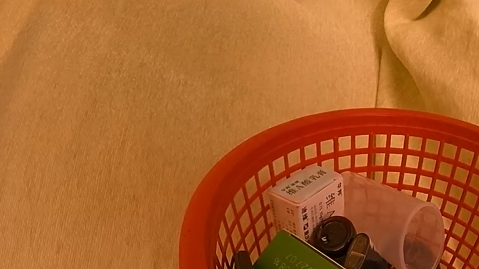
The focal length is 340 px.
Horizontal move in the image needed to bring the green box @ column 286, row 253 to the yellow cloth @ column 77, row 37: left.
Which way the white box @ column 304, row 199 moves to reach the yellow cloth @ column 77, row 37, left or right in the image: left.
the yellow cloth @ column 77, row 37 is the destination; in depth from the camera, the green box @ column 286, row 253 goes farther
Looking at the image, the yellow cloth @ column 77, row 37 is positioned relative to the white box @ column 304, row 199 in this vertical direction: up.
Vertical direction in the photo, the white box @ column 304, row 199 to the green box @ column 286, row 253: down.
